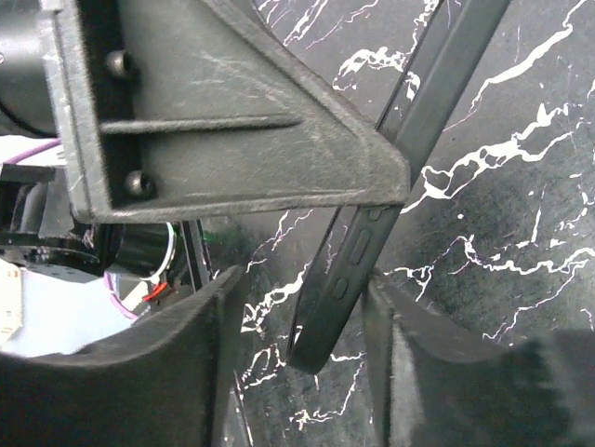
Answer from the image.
- Along the viewing direction, how far away is the point at [165, 321]?
[A] 53 millimetres
[B] 94 millimetres
- B
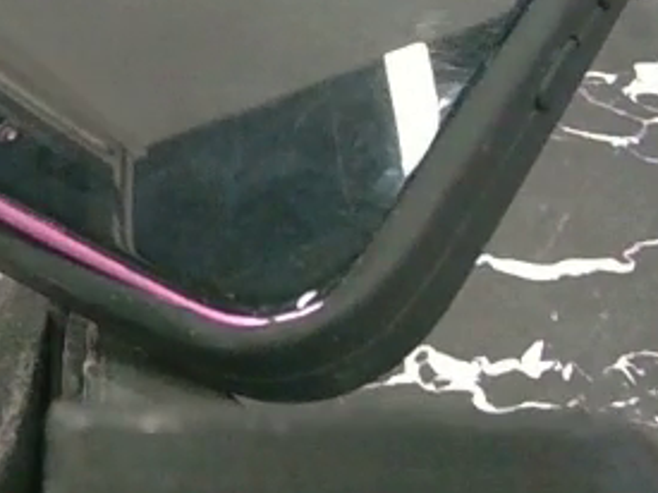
- Along the viewing direction, how far away is the point at [305, 183]?
[A] 40 millimetres
[B] 87 millimetres
[C] 190 millimetres
[D] 18 millimetres
- B
